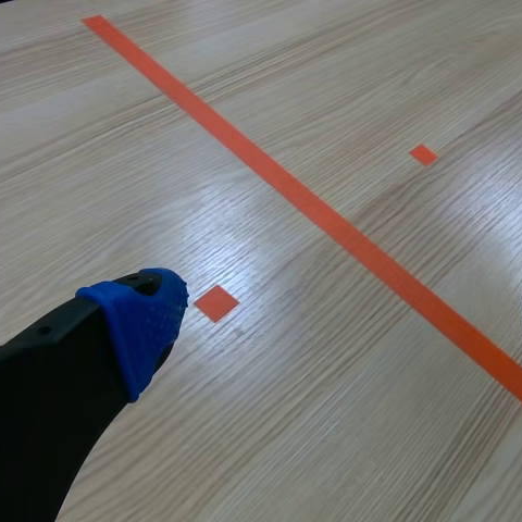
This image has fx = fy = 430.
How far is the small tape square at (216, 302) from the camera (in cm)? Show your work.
Actual span ≈ 1.9 cm
Edges: (204, 315), (226, 293)
Span in the image = √((226 - 204)² + (315 - 293)²) = 31 px
Distance = focal length × actual span / span in the image = 430 × 1.9 / 31 = 26.4 cm
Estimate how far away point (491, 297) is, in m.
0.290
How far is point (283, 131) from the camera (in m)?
0.354
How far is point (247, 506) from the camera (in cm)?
20.7
